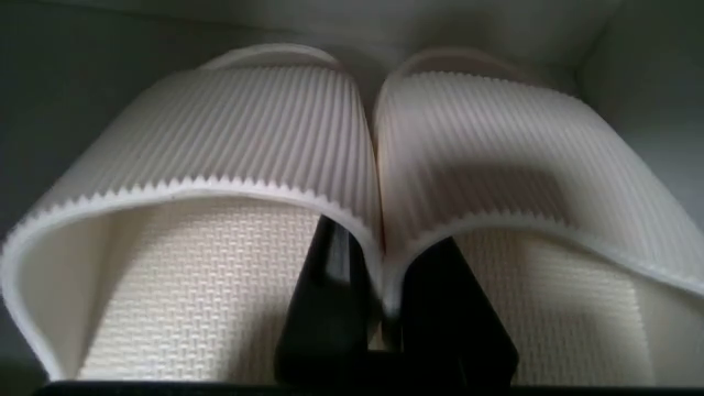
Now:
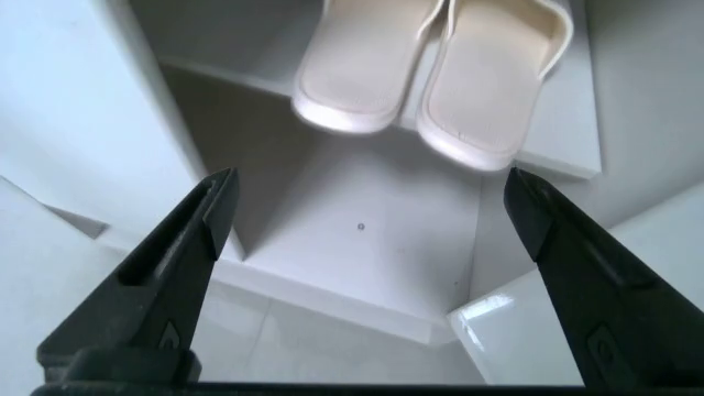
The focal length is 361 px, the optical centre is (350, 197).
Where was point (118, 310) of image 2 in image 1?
on the gripper
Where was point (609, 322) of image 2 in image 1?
on the gripper
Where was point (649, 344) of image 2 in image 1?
on the gripper
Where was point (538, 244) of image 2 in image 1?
on the gripper
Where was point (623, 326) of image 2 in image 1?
on the gripper
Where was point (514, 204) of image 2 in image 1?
on the gripper
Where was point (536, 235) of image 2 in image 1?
on the gripper
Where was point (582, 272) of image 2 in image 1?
on the gripper
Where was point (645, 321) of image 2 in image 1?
on the gripper
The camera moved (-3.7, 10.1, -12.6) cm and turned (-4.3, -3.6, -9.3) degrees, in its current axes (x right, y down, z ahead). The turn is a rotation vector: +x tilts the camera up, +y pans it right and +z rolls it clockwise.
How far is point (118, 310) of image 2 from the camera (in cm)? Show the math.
Match in image 1: it moves with the camera, so can't triangulate
Estimated depth ≈ 6.9 cm
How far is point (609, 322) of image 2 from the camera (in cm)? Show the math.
Match in image 1: it moves with the camera, so can't triangulate
Estimated depth ≈ 7.8 cm
